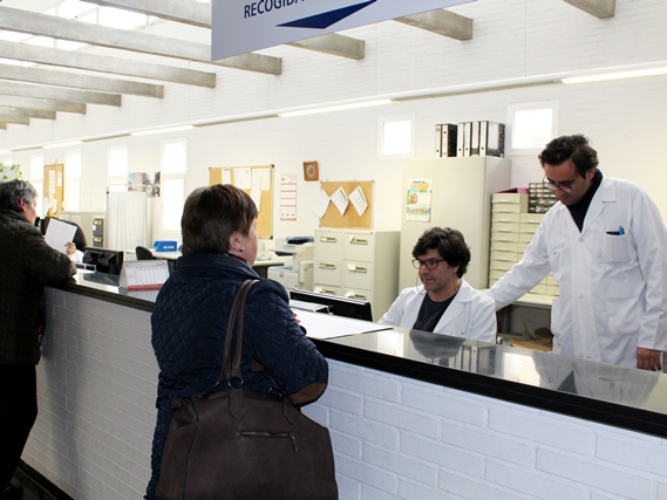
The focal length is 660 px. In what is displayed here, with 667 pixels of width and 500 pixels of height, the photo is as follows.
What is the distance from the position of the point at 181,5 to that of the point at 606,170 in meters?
3.91

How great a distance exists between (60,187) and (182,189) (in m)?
4.68

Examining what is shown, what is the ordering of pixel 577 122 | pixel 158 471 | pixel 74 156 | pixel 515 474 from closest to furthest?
pixel 515 474
pixel 158 471
pixel 577 122
pixel 74 156

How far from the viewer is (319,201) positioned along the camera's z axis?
7924 millimetres

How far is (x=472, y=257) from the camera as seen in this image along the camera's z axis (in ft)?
18.8

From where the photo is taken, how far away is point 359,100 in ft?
19.7

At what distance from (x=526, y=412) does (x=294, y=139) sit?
7.05 meters

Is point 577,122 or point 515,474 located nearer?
point 515,474

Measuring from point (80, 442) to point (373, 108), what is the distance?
5.04 m

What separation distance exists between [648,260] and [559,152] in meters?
0.56

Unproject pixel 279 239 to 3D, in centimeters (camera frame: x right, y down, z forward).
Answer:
(-64, -13, 788)

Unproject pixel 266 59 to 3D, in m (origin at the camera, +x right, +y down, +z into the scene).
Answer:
(-0.82, -2.36, 8.16)

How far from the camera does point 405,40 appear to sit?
22.8 ft

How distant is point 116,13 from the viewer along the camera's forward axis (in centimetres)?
1094

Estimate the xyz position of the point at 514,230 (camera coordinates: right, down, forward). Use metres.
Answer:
(1.53, -0.17, 5.65)

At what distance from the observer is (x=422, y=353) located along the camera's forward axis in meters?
1.78

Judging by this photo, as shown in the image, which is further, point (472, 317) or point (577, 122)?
point (577, 122)

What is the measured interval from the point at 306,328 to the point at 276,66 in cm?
666

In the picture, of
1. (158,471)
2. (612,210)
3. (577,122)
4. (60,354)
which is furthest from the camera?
(577,122)

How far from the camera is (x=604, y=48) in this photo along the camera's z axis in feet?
18.1

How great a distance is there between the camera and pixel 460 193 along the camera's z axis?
586cm

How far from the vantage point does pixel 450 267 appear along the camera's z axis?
2957mm
